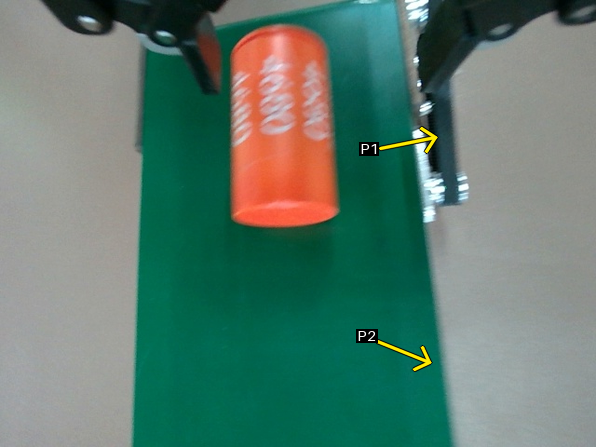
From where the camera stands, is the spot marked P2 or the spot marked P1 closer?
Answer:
the spot marked P2
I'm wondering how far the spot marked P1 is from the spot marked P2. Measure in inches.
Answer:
4.6 inches
